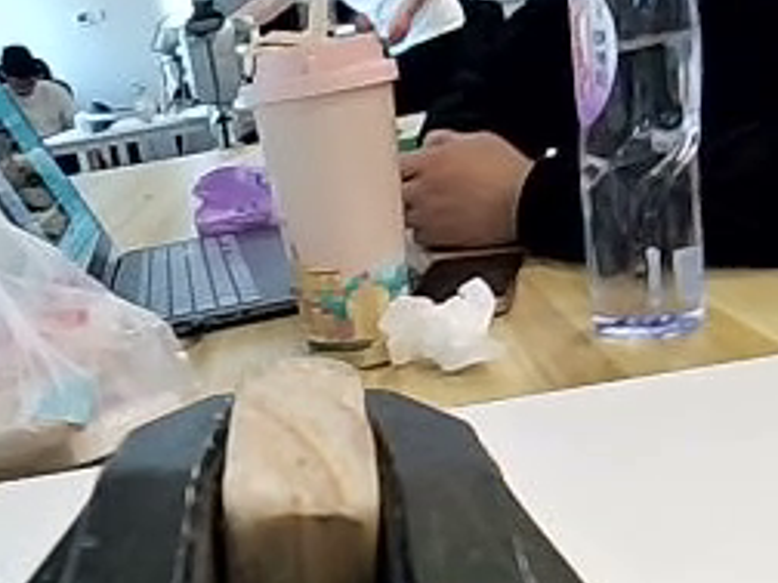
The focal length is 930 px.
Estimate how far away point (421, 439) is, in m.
0.08
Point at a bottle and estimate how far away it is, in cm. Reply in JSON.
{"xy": [631, 1], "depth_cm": 46.2}
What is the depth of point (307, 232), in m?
0.55
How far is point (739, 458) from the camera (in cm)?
33.6
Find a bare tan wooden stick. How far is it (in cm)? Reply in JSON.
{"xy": [304, 488], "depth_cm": 7.5}
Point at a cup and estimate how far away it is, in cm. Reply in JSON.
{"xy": [316, 97], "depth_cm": 51.5}
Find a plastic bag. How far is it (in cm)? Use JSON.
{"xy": [1, 365], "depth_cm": 48.0}
